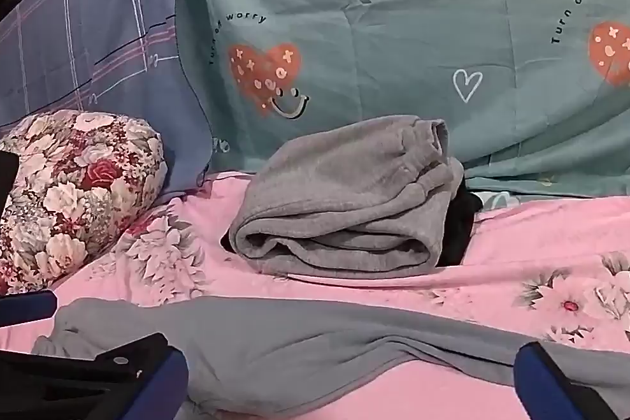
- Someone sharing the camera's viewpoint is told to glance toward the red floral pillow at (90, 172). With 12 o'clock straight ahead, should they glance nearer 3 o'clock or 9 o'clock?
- 9 o'clock
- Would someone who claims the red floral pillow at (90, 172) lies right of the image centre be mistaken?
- Yes
